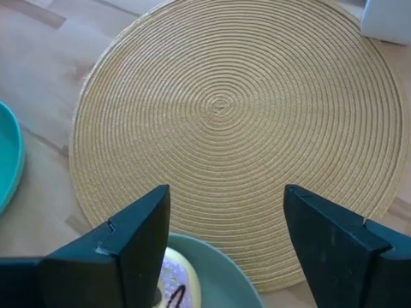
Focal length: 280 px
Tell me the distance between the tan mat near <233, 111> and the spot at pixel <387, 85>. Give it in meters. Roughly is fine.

approx 0.15 meters

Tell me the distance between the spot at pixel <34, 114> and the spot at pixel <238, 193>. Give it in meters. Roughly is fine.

approx 0.28 meters

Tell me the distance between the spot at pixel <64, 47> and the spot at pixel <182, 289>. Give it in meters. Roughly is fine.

approx 0.35 meters

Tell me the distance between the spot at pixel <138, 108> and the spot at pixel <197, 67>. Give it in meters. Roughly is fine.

approx 0.08 meters

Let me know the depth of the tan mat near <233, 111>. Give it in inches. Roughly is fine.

It's about 12 inches away.

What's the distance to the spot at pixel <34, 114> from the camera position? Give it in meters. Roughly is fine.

0.35 meters, roughly.

